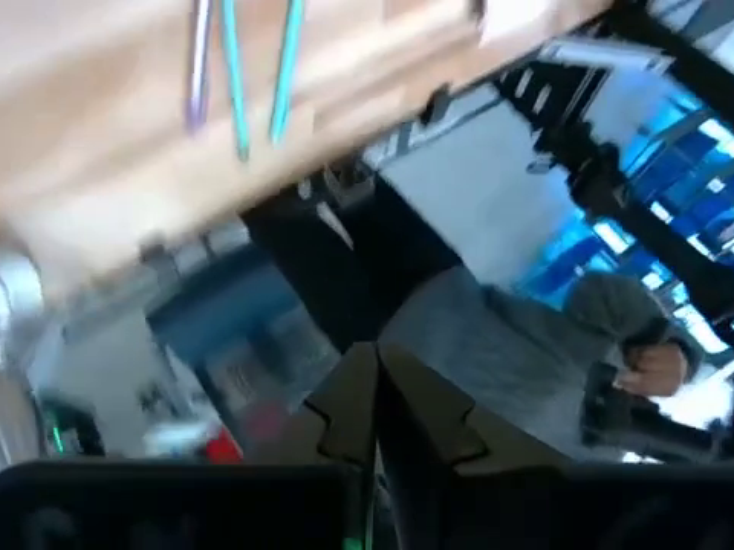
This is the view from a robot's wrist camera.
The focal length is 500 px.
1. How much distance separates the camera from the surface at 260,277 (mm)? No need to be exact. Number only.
1361
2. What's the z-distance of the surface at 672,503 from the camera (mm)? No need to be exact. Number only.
37
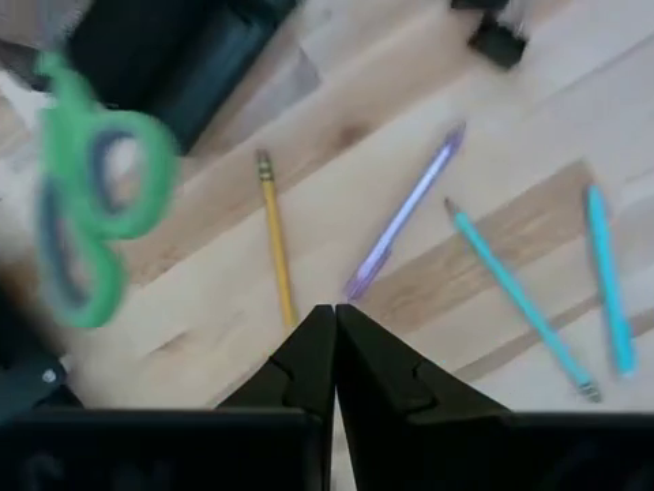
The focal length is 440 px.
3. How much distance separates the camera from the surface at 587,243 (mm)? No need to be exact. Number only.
309
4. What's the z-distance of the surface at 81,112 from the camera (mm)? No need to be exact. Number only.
142
